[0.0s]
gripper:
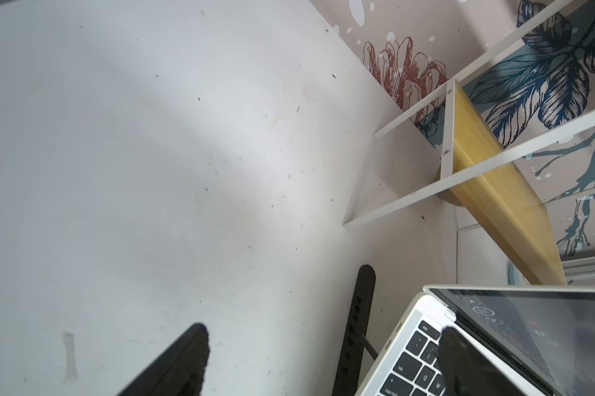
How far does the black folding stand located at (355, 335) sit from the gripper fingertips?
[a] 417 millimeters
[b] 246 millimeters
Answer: b
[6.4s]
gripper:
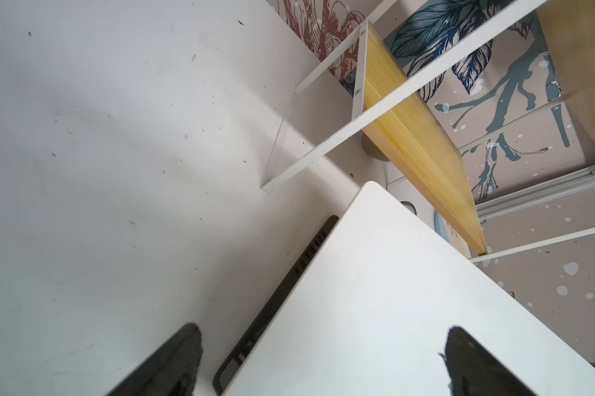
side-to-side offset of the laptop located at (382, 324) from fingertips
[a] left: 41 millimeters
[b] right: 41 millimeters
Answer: b
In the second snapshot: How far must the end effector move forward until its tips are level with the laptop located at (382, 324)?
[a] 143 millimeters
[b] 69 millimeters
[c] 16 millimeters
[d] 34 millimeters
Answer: b
